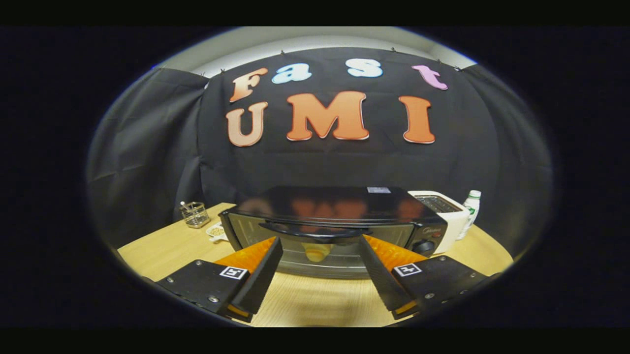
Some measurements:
Can you see an oven? -> yes
Please report the distance between the lens and the vertical white door handle at pixel (433, 124). I need it in centimeters. Don't guess: give "skip" if it isn't shown. -> skip
